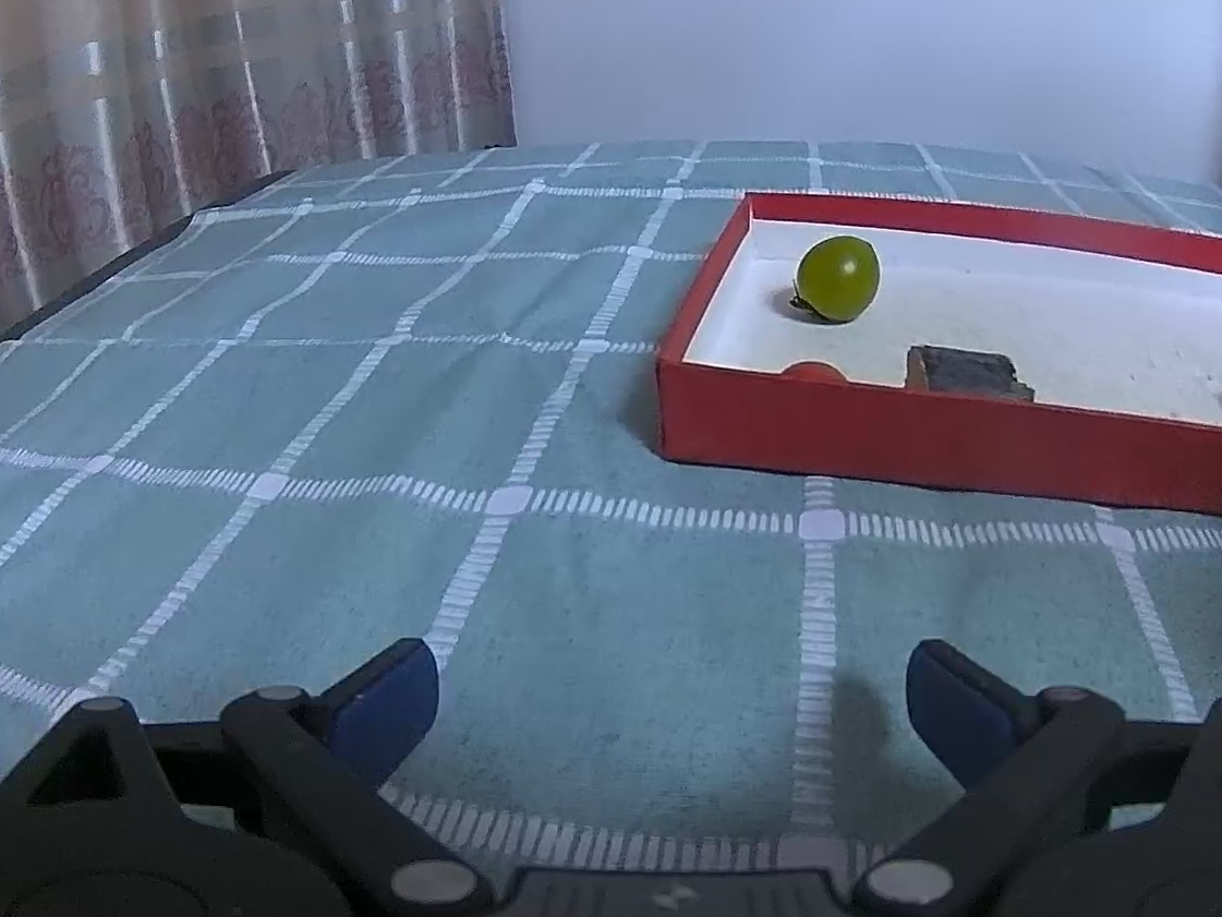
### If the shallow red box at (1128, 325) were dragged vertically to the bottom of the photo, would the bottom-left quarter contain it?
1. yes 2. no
2

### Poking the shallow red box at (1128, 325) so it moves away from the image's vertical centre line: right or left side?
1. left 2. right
1

